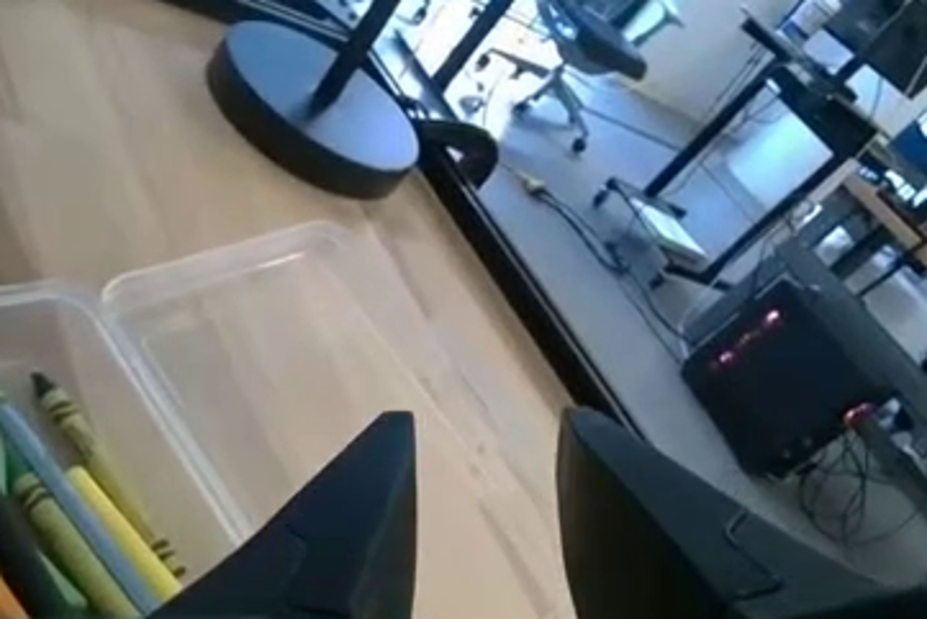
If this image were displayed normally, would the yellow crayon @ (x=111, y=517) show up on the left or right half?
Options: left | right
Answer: left
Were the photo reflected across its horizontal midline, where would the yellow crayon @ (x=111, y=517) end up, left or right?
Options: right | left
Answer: left
